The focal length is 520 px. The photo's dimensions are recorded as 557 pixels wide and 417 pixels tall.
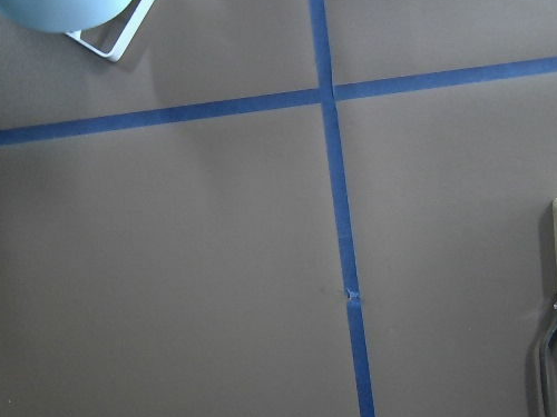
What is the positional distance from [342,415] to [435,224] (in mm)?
142

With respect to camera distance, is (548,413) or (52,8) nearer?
(52,8)

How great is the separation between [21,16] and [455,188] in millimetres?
262

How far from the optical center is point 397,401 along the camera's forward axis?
0.343m

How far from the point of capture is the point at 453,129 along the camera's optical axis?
1.099 ft

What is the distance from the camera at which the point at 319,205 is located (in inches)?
13.34

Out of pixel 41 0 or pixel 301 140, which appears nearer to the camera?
pixel 41 0

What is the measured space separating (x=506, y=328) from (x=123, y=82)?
299mm

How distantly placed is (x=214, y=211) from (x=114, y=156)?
0.074 meters

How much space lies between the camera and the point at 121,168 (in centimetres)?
34.1

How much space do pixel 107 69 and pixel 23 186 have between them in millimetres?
94

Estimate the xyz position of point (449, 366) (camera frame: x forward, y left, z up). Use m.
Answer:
(0.341, -0.114, -0.106)

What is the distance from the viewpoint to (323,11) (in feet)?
1.094

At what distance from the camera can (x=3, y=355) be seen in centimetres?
34.7

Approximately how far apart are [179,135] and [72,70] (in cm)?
7.9

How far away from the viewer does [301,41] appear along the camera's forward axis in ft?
1.098

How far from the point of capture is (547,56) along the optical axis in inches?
13.07

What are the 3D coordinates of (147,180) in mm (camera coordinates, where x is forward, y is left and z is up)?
(341, 85, 18)

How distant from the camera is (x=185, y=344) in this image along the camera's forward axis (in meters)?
0.345

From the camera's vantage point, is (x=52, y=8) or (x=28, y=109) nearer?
(x=52, y=8)

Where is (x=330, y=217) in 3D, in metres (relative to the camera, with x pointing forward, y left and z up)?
(0.339, -0.034, -0.006)
